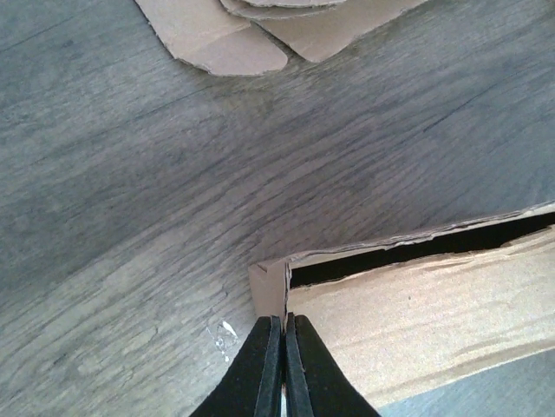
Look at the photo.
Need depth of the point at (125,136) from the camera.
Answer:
209 millimetres
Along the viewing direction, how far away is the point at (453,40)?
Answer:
257 millimetres
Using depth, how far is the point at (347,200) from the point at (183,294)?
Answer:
120 millimetres
